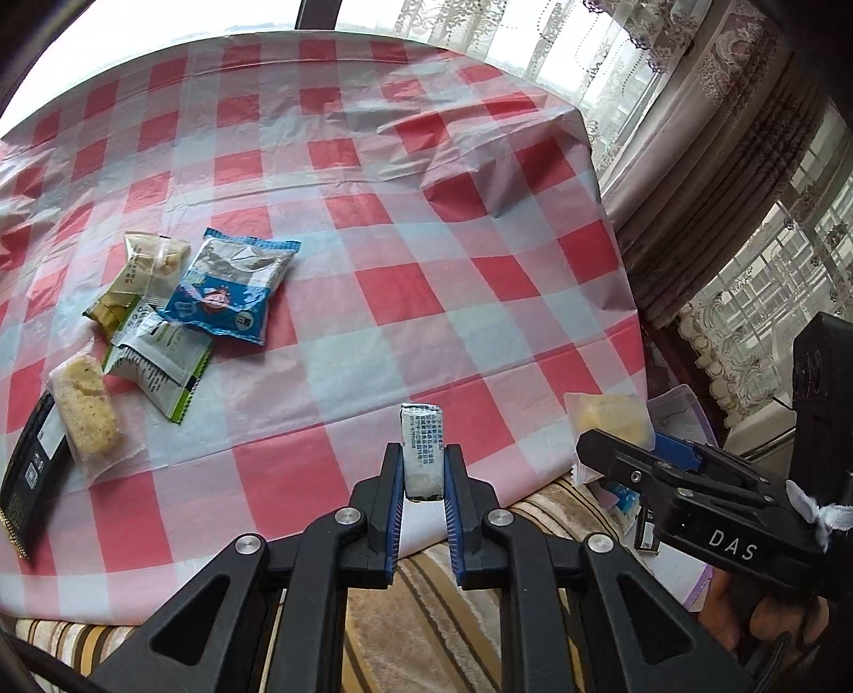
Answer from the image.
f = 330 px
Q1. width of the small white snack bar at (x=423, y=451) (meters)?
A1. approximately 0.014m

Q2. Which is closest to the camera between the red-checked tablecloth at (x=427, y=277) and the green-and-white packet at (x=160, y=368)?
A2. the green-and-white packet

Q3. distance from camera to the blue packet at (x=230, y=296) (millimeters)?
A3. approximately 182mm

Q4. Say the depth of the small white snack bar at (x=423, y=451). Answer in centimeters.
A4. approximately 11.1cm

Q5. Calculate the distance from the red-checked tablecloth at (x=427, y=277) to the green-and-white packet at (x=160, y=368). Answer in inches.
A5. approximately 8.3in

